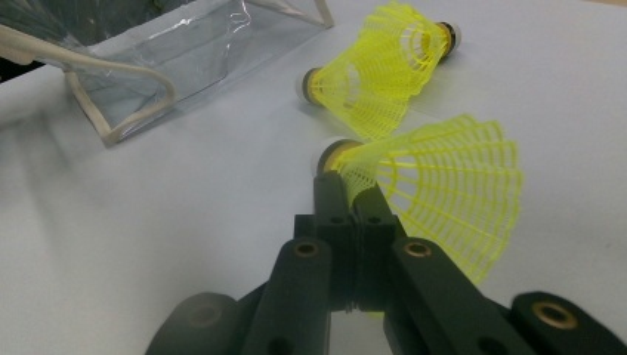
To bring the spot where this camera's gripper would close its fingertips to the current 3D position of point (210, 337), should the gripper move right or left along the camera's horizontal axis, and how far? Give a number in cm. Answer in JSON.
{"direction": "left", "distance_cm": 2.5}

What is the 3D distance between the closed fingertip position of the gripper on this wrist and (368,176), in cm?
1.5

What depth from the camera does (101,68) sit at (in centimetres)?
21.6

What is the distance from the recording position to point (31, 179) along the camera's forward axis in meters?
0.26

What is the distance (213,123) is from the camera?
0.26m

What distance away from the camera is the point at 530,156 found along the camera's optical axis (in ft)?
0.59

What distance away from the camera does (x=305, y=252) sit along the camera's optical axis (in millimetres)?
75

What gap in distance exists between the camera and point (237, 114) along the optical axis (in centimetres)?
26.3

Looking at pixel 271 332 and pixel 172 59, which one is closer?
pixel 271 332

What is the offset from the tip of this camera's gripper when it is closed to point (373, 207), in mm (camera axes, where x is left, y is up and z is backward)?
(-8, -2, 23)

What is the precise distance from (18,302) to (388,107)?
25.4cm

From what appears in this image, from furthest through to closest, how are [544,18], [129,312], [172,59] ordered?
[172,59], [544,18], [129,312]

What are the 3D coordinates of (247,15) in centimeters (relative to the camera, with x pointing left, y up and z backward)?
(8.3, 20.4, -40.3)

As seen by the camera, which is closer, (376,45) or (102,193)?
(376,45)

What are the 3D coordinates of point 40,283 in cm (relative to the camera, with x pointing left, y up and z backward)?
(16.0, -6.2, -18.7)

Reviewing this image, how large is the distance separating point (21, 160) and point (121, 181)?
128 millimetres

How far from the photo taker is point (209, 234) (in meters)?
0.19

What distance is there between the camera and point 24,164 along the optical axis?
27.6 centimetres

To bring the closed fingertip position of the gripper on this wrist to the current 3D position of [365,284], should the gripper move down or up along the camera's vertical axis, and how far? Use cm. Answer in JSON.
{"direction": "down", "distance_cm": 2.1}

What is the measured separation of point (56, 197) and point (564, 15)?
0.43 m

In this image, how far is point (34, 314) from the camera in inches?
6.87

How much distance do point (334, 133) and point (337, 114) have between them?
0.02 m

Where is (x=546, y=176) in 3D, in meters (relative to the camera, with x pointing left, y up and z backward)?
(-0.123, 0.000, -0.168)

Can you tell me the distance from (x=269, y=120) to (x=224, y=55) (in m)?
0.14

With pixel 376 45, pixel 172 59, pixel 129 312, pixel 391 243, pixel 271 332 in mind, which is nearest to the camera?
pixel 271 332

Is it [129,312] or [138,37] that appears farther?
[138,37]

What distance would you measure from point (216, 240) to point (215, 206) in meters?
0.03
